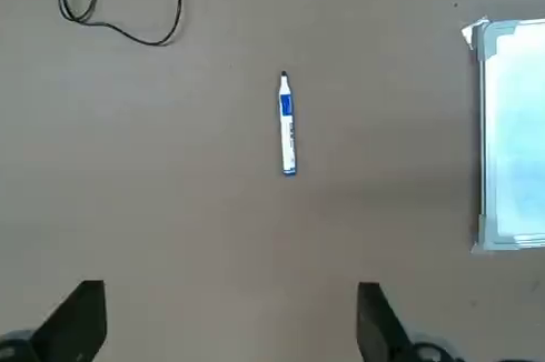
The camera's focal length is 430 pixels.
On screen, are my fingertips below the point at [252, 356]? no
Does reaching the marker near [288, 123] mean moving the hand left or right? right
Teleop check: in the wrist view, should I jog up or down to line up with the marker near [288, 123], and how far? 32 millimetres up
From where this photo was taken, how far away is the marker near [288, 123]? about 565 millimetres
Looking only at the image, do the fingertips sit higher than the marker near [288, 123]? no
